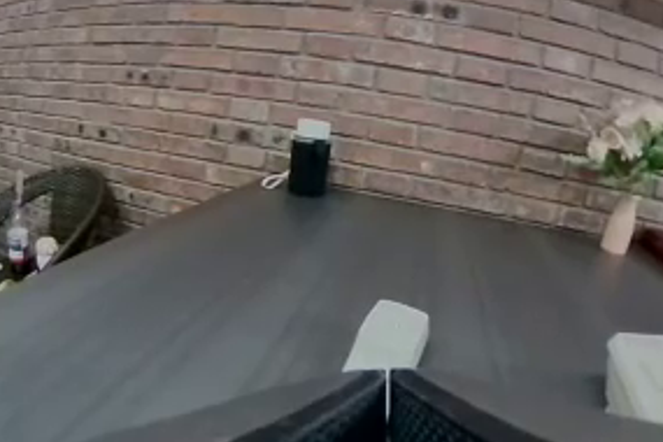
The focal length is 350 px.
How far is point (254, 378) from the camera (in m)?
0.24
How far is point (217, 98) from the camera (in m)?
0.84
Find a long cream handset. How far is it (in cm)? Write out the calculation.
Pixel: (389, 336)
Edge pixels: (358, 331), (421, 355)
Apparent size = √((421 − 358)² + (355 − 331)²) = 67 px
True size ≈ 5.0 cm
Distance from the camera = focal length × true size / apparent size = 350 × 5.0 / 67 = 26.1 cm
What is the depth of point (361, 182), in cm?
83.3
